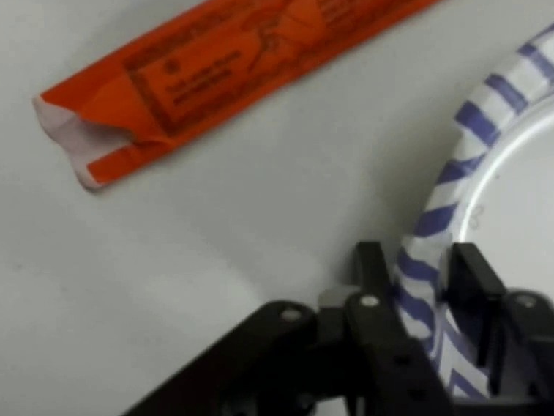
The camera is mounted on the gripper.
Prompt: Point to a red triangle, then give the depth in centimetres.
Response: no red triangle in this image

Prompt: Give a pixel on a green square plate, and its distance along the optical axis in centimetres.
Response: no green square plate visible

Prompt: how far apart the surface at (211, 269) and the orange wrapper at (270, 67)
Give it in centimetres.
Response: 6.4

